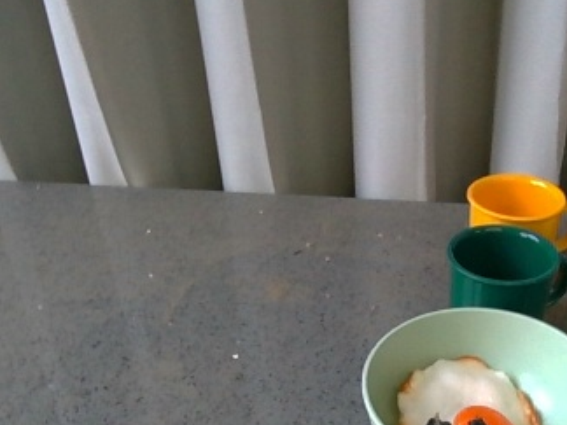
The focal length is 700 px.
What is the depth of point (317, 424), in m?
0.42
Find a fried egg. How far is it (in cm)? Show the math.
Position in the image: (457, 390)
Edge pixels: (400, 392), (539, 421)
Span in pixels = sqrt((539 - 400)^2 + (421 - 392)^2) = 142 px
Physical span: about 8.3 cm
Depth = focal length * physical span / span in pixels = 700 * 8.3 / 142 = 40.9 cm
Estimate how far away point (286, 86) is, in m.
0.63
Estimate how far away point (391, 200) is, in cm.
67.7
